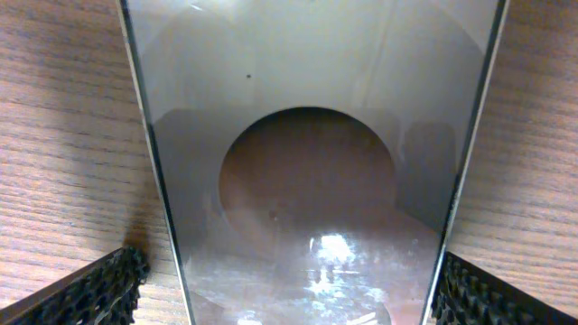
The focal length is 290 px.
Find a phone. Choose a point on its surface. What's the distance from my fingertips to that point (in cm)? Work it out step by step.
Where the fingertips would meet: at (288, 266), depth ≈ 9.5 cm
Phone: at (312, 96), depth ≈ 6.8 cm
Forward = object depth - fingertip depth = 6.8 - 9.5 = -2.7 cm
Right of the fingertips ≈ 0.6 cm
Down from the fingertips ≈ -4.9 cm
Distance = √(forward² + right² + down²) = √((-2.7)² + 0.6² + (-4.9)²) = 5.6 cm
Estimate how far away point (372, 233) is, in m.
0.083
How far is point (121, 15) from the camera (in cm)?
6.7
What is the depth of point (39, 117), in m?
0.077
